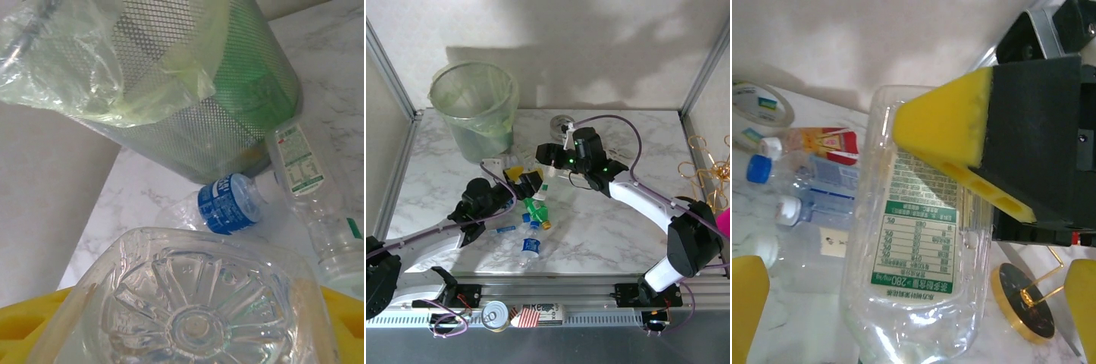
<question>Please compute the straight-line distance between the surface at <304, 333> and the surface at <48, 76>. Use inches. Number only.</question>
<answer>9.0</answer>
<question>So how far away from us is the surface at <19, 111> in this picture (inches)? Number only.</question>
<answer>23.0</answer>
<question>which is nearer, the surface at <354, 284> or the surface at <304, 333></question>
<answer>surface at <304, 333></answer>
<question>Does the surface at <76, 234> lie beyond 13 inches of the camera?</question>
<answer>Yes.</answer>
